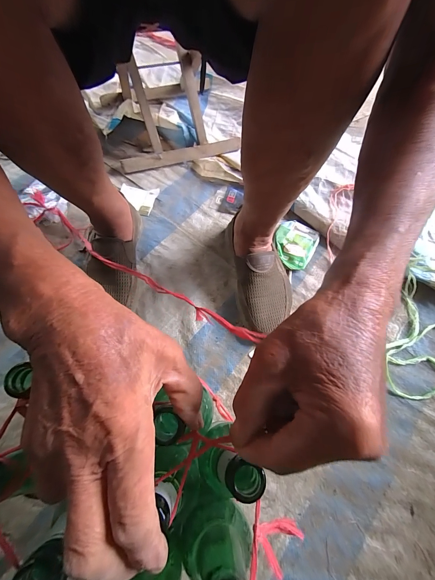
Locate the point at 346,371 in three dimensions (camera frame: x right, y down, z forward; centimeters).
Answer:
(6.9, 4.4, 13.9)

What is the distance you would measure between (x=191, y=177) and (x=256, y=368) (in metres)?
0.599

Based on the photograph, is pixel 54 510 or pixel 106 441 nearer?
pixel 106 441

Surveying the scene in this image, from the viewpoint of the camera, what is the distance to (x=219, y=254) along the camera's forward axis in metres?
0.559

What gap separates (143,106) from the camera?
58.9cm

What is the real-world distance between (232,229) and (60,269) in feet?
1.253

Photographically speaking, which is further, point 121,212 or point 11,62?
point 121,212

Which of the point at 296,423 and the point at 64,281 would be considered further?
the point at 64,281

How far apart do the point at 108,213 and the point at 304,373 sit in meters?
0.406

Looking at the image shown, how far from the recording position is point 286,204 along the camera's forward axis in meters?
0.373

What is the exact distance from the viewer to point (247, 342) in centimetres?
48.1

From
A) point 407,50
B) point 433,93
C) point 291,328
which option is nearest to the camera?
point 291,328

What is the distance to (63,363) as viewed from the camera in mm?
154

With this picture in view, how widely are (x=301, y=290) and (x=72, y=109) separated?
454mm

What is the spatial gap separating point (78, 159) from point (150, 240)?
258mm

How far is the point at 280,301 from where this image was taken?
0.482 m

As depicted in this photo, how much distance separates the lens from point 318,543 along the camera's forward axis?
0.377 m

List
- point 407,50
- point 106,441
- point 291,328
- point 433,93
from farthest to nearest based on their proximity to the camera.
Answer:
point 407,50
point 433,93
point 291,328
point 106,441

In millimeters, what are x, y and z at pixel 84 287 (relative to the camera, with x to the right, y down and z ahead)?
(-90, -1, 177)

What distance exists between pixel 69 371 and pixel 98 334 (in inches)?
1.00

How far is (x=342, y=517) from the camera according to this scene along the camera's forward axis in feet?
1.285

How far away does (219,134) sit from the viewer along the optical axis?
724 mm

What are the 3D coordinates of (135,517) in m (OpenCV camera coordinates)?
(-0.041, 0.113, 0.130)
